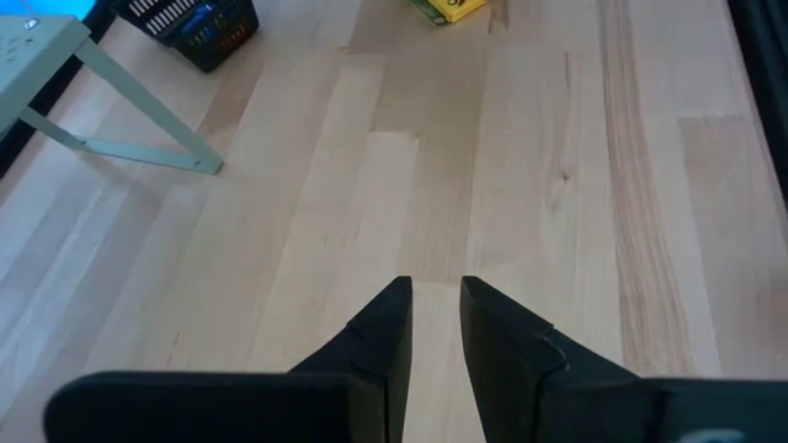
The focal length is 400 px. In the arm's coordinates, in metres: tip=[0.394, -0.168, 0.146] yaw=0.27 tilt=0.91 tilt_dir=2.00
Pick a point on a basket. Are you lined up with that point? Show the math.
Basket: at (201, 26)
Where the gripper would land if it went straight down: (466, 385)
Offset right in the picture ≈ -0.241 m
Offset up in the picture ≈ 0.350 m
Picture right, in the arm's axes = (cos(yaw), sin(yaw)) = (cos(0.27), sin(0.27)) = (0.964, 0.267)
Picture up, in the arm's axes = (-sin(yaw), cos(yaw)) = (-0.267, 0.964)
Move = offset right · picture right + offset up · picture up = -0.241 · (0.964, 0.267) + 0.350 · (-0.267, 0.964) = (-0.326, 0.273) m
New position = tip + move = (0.394, -0.168) + (-0.326, 0.273) = (0.068, 0.105) m
Length of the move = √((-0.326)² + 0.273²) = 0.425 m
Lined up (within 0.02 m)? 0.425 ≥ 0.02, so no
